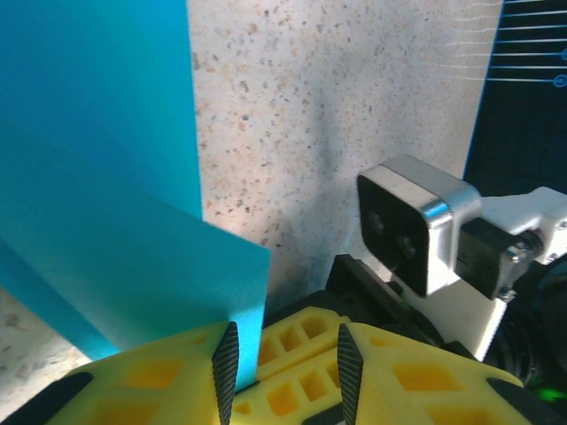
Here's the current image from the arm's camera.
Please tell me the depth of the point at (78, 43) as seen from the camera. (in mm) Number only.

76

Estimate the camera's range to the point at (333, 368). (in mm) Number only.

127

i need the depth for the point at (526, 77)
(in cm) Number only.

52.7

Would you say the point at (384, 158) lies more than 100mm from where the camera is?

Yes.

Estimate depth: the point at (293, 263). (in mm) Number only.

177

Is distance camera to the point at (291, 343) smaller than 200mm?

Yes.

